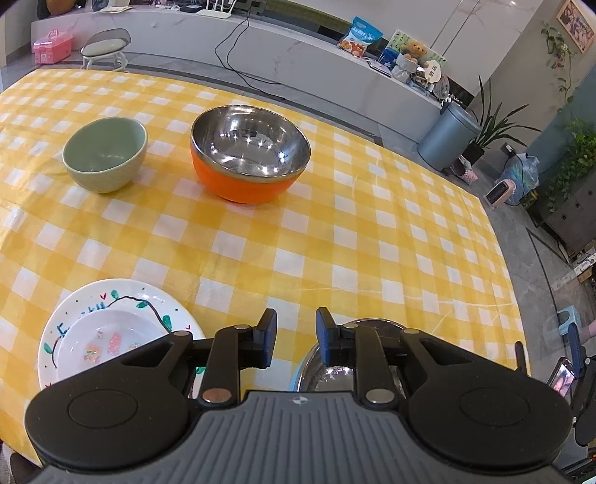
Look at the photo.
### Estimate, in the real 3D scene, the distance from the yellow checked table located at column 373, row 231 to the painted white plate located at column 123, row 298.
0.288 m

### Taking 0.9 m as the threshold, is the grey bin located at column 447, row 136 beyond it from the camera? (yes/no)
yes

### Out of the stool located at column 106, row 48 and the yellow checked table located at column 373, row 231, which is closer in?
the yellow checked table

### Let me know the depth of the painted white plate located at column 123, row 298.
0.182 m

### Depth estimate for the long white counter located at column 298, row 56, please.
1.226 m

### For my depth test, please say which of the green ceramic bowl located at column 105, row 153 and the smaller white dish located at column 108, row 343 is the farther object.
the green ceramic bowl

